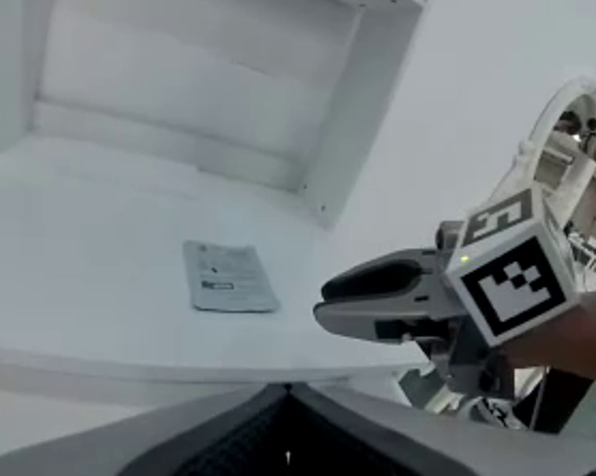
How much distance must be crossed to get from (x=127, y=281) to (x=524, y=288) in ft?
1.260

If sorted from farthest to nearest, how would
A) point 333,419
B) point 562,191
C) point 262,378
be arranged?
point 562,191 > point 262,378 > point 333,419

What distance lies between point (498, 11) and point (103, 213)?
1221 mm

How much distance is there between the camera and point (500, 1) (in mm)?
796

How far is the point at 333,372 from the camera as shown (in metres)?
0.369

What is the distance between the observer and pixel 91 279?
332 millimetres

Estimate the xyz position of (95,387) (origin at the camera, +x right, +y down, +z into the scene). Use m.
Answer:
(-0.252, 0.190, 0.347)

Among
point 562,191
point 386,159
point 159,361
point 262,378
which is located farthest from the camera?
point 562,191

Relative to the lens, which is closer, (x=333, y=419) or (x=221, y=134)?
(x=333, y=419)

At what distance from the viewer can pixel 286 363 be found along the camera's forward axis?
1.134 ft

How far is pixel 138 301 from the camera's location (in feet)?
1.106

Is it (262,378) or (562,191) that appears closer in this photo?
(262,378)

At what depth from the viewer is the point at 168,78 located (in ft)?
2.156

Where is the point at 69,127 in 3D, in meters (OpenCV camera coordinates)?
(-0.519, -0.250, 0.619)

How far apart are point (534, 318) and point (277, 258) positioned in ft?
1.326

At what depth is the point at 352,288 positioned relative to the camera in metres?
0.303

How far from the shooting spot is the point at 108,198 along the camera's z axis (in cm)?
49.2

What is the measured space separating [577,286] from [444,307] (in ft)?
0.291

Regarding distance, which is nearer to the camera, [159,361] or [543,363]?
[543,363]

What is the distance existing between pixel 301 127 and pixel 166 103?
0.344 m

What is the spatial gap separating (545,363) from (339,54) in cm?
78.0

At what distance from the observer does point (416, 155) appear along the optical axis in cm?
100.9

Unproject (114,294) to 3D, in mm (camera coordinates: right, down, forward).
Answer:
(-204, 65, 330)
